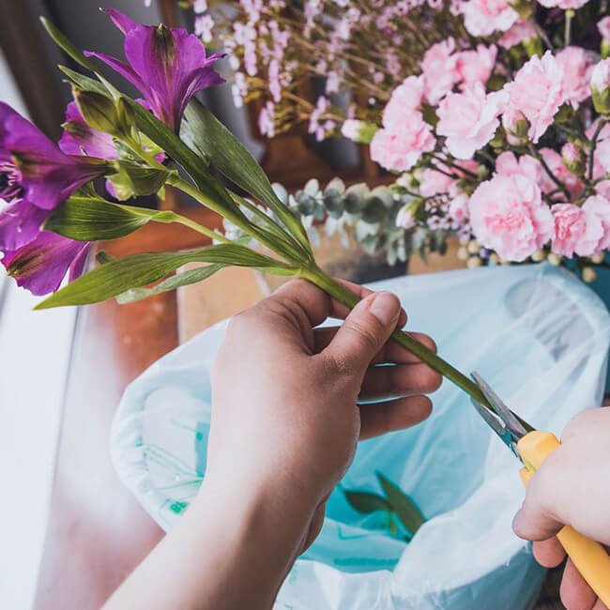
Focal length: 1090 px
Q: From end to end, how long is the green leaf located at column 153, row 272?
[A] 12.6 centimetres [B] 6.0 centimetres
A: [A] 12.6 centimetres
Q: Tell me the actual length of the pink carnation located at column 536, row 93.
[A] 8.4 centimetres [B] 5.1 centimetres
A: [B] 5.1 centimetres
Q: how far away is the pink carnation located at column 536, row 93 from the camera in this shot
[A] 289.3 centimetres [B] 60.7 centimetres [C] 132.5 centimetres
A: [B] 60.7 centimetres
